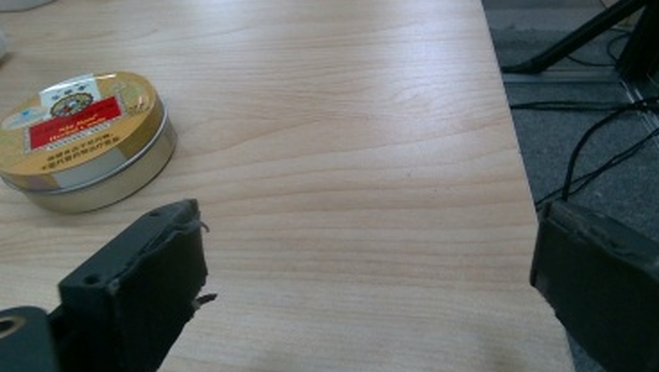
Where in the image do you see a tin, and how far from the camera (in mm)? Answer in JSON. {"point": [83, 138], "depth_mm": 155}
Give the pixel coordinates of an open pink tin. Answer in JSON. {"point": null}
